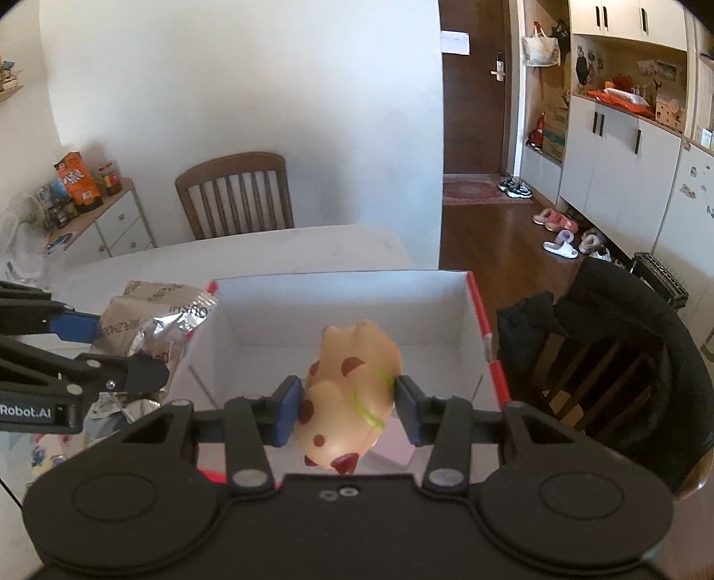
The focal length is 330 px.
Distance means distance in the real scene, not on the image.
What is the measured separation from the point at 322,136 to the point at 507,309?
90.5 cm

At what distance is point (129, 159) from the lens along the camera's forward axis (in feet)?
3.525

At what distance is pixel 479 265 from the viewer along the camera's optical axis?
1802mm

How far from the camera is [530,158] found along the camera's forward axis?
7.792ft

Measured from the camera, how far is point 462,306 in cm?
34.8

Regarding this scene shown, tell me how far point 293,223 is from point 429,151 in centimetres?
63.0

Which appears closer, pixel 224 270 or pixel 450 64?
pixel 224 270

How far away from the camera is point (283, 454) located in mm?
288

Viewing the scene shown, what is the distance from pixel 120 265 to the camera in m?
0.637

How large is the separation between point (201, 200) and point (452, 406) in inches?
54.11

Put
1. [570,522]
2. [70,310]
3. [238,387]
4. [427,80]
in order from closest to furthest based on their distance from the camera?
[570,522] → [70,310] → [238,387] → [427,80]

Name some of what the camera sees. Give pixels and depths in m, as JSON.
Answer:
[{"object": "spotted toy", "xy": [353, 402], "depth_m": 0.133}]

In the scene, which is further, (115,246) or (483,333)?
(115,246)

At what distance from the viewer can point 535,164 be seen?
7.598 feet

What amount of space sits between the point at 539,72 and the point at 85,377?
320.5 cm

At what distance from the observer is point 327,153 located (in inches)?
46.14

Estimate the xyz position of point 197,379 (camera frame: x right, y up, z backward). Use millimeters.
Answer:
(-154, -75, -304)

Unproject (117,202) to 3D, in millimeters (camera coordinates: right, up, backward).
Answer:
(-942, 409, -1050)
